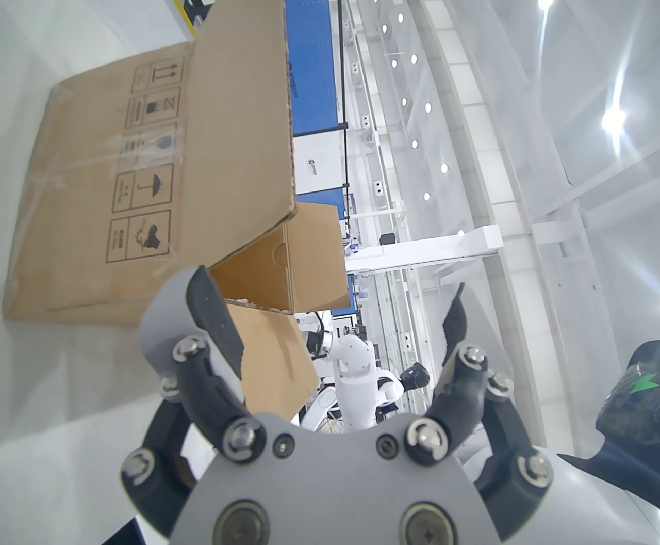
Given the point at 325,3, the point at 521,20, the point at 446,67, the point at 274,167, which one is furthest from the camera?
the point at 446,67

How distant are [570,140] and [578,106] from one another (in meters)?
0.50

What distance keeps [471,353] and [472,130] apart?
6.03 meters

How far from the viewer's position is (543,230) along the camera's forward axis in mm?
4349

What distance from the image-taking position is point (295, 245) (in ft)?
1.60

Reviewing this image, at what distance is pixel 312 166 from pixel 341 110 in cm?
89.1

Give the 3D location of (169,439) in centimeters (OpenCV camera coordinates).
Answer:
(-5.1, 5.1, 7.1)

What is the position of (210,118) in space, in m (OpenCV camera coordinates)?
(-0.082, -0.100, 0.155)

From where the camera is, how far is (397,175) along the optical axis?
665.7 centimetres

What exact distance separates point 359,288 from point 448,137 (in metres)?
4.36

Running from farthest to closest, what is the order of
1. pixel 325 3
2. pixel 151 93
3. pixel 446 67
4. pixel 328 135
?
pixel 446 67, pixel 328 135, pixel 325 3, pixel 151 93

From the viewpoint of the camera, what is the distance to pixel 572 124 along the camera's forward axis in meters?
3.50

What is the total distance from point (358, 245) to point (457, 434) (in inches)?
268.87

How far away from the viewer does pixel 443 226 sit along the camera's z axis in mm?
5860

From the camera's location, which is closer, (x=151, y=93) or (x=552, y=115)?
(x=151, y=93)

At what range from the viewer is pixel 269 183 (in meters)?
0.10

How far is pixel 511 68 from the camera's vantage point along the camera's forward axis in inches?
161.87

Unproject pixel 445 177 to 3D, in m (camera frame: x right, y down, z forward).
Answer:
(2.474, -2.169, 5.580)

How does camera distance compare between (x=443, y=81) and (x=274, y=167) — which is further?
(x=443, y=81)

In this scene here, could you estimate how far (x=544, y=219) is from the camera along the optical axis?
4433mm

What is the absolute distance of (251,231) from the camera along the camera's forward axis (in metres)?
0.11

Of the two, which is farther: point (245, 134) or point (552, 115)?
point (552, 115)

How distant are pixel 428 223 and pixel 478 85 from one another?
119.03 inches
